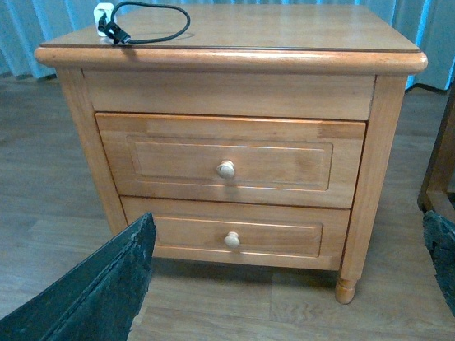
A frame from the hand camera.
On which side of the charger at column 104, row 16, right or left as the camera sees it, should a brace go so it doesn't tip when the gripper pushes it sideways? Left
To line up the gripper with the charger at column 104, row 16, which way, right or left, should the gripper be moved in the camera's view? Left
